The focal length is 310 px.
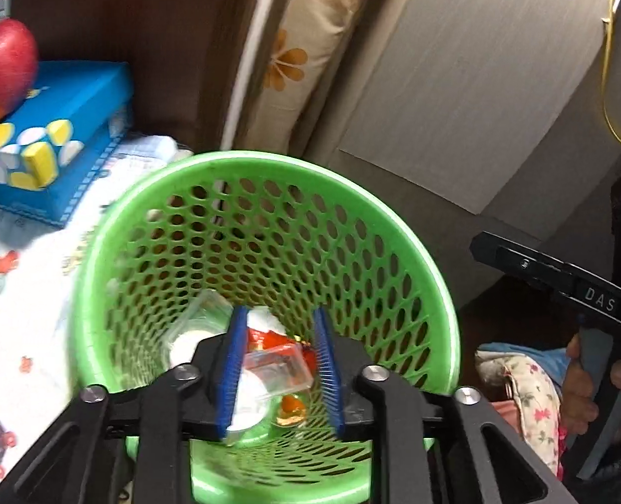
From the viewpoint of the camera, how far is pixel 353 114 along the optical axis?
0.51 metres

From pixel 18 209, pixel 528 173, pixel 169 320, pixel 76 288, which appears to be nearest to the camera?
pixel 76 288

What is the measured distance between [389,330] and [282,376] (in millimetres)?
133

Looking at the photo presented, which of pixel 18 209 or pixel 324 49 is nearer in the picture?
pixel 18 209

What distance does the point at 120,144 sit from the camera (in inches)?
10.57

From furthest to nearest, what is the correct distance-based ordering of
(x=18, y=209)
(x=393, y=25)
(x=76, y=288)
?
(x=393, y=25), (x=18, y=209), (x=76, y=288)

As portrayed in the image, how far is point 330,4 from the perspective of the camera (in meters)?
0.41

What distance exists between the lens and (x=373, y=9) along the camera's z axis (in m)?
0.46

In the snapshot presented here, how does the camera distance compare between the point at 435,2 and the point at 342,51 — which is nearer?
the point at 435,2

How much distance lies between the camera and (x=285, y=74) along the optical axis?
0.52 meters

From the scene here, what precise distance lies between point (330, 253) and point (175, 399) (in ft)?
0.86

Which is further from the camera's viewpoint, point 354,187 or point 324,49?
point 324,49

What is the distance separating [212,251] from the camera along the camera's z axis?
0.31 m

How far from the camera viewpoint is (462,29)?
348 millimetres

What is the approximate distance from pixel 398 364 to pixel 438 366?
50 millimetres

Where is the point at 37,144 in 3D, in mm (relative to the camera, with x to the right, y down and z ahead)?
(-180, -70, 135)

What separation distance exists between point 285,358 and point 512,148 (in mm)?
555

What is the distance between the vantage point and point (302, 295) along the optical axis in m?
0.37

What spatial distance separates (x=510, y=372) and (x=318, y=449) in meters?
0.54

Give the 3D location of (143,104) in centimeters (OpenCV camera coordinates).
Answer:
(-17.4, -15.6, 26.4)

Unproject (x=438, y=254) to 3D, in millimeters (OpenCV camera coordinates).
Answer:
(333, 9, 757)

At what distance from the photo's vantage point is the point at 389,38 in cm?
39.4

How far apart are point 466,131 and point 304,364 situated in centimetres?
47.8
